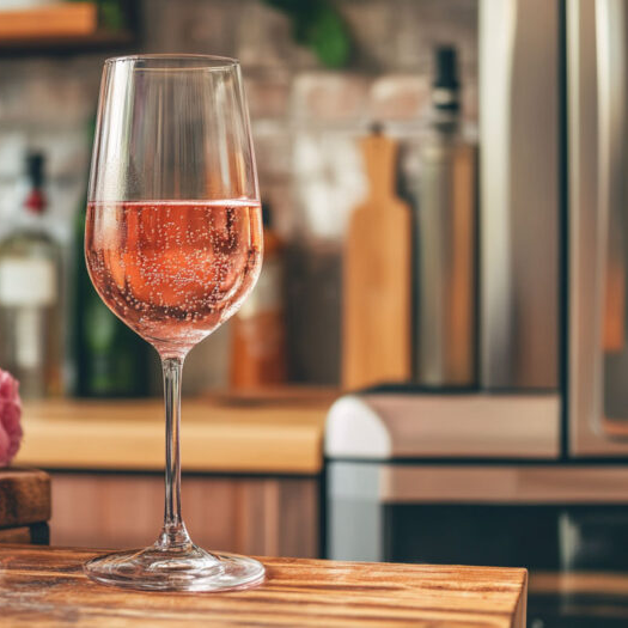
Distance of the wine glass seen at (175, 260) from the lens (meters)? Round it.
I'd say 0.81 m.
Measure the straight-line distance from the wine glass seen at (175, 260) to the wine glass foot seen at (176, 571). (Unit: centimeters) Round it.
Just about 14 cm.
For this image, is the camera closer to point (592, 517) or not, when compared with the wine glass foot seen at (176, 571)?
No
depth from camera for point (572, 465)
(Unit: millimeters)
Close to 1206 mm.
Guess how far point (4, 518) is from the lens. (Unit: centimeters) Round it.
89 cm or so.
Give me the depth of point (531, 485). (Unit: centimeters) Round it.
120 cm from the camera.
